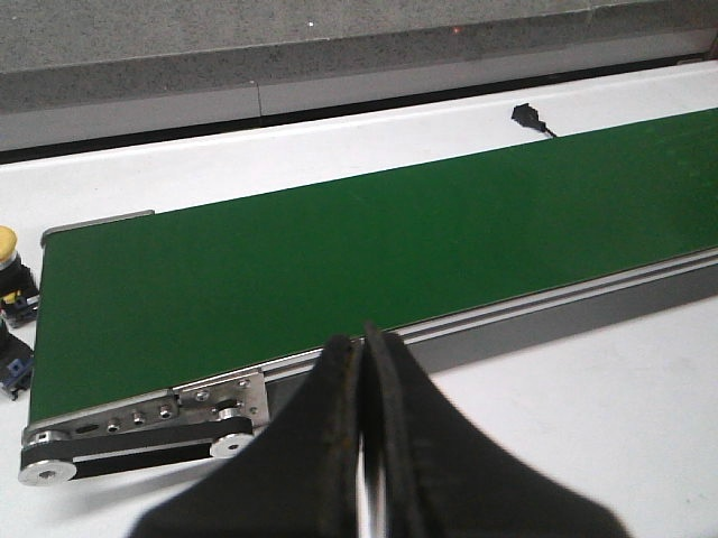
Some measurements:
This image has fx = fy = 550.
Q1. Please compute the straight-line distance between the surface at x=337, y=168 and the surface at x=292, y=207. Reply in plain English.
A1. Straight-line distance, the surface at x=337, y=168 to the surface at x=292, y=207: 14.8 cm.

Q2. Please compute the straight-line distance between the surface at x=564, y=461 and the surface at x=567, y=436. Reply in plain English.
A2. Straight-line distance, the surface at x=564, y=461 to the surface at x=567, y=436: 1.8 cm.

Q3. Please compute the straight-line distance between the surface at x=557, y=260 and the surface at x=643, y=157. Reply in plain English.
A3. Straight-line distance, the surface at x=557, y=260 to the surface at x=643, y=157: 15.4 cm.

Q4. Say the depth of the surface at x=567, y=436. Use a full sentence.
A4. The surface at x=567, y=436 lies at roughly 37.7 cm from the camera.

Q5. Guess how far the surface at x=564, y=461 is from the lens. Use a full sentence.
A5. Relative to the camera, the surface at x=564, y=461 sits at a depth of 36.6 cm.

